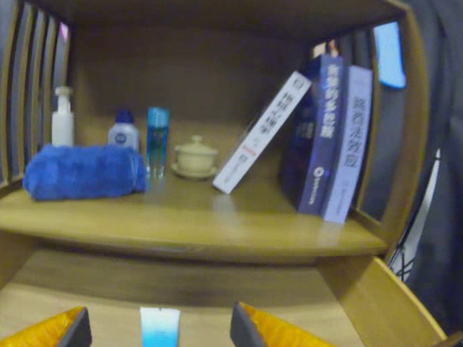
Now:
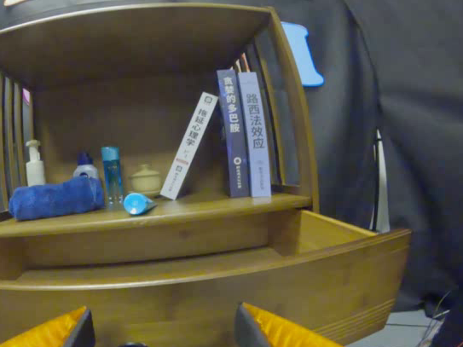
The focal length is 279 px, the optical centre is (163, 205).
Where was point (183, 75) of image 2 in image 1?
[263, 38]
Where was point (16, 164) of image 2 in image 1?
[40, 113]
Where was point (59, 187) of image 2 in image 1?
[90, 162]
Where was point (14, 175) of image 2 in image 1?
[36, 126]
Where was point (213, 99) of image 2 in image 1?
[305, 84]
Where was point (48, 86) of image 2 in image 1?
[92, 23]
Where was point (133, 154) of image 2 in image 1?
[184, 119]
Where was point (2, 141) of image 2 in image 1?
[24, 86]
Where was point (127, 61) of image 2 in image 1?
[203, 9]
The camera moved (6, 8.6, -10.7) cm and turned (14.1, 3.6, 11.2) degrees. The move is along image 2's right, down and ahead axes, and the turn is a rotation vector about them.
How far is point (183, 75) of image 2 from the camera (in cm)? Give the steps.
Match in image 1: (263, 38)
Lens distortion: too large to triangulate
Estimated depth ≈ 69.9 cm
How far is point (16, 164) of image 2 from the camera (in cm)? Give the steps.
Match in image 1: (40, 113)
Lens distortion: too large to triangulate
Estimated depth ≈ 57.1 cm
